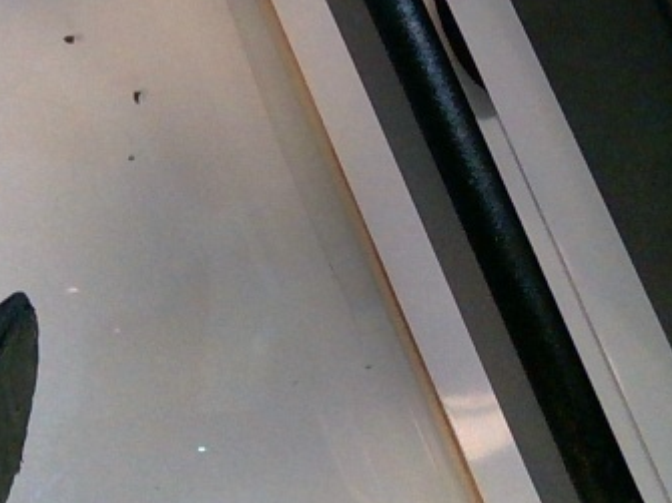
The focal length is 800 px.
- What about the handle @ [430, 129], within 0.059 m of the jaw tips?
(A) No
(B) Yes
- B
